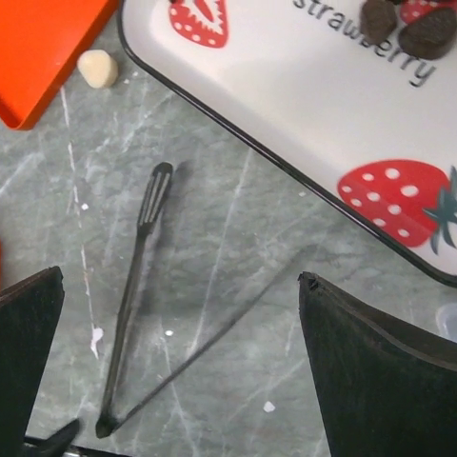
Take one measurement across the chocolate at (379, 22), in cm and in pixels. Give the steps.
True span ≈ 2.3 cm
Edge pixels: (360, 22), (397, 22)
Span in pixels = 397 - 360 = 37 px
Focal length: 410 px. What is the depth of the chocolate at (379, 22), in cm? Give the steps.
Depth = focal length * true span / span in pixels = 410 * 2.3 / 37 = 25.5 cm
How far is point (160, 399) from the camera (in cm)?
39.2
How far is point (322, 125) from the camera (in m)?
0.303
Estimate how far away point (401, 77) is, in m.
0.280
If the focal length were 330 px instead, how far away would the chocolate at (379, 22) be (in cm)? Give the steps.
Depth = focal length * true span / span in pixels = 330 * 2.3 / 37 = 20.5 cm
